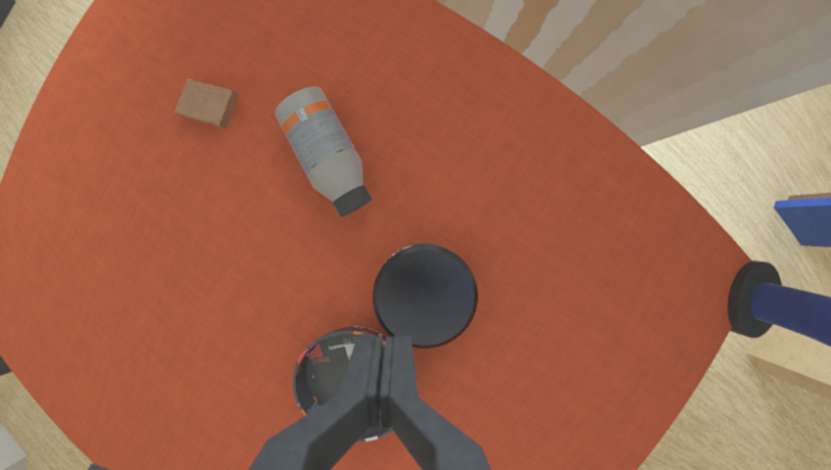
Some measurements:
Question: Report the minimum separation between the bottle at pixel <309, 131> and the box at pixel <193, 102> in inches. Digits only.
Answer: 2.2

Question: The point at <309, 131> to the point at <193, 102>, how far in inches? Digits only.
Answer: 5.4

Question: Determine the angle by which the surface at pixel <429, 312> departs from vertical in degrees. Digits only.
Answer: 90

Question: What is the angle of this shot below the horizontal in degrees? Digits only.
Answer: 89

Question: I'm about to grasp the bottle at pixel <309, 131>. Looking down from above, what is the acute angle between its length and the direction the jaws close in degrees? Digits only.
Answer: 61

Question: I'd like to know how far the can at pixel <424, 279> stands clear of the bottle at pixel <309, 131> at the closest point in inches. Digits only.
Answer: 1.9

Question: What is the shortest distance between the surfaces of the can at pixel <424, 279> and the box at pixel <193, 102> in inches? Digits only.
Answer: 7.7

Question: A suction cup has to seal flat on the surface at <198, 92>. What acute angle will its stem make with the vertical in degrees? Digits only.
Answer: 0

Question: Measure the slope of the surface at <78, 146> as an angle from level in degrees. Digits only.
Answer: 0

